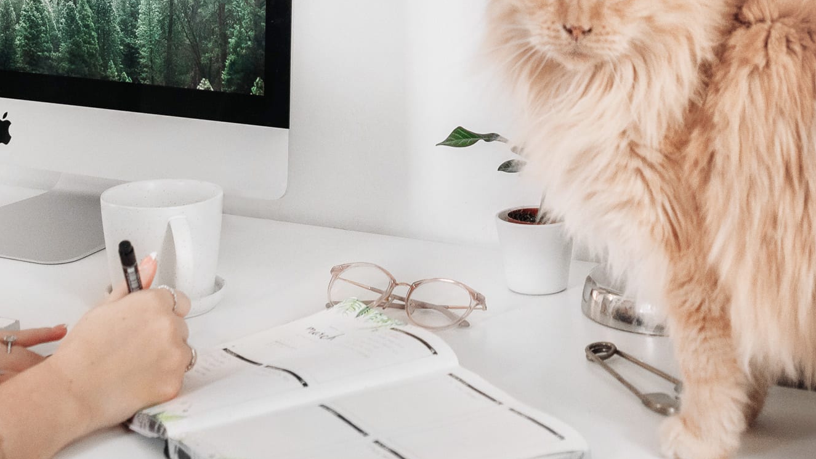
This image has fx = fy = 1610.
**Question:** Of the two, the open planner notebook at pixel (x=352, y=426) and the pink eyeglasses at pixel (x=416, y=299), which is closest to the camera?
[1] the pink eyeglasses
[2] the open planner notebook
**Answer:** 2

**Question:** For a two-finger grasp, how wide is the white ceramic mug at pixel (x=166, y=230)?
[1] 2.9 centimeters
[2] 4.4 centimeters
[3] 10.4 centimeters
[4] 6.8 centimeters
**Answer:** 3

**Question:** Please report the distance between the lens and the white ceramic mug at pixel (x=166, y=230).
[1] 229.9 centimeters
[2] 126.5 centimeters
**Answer:** 2

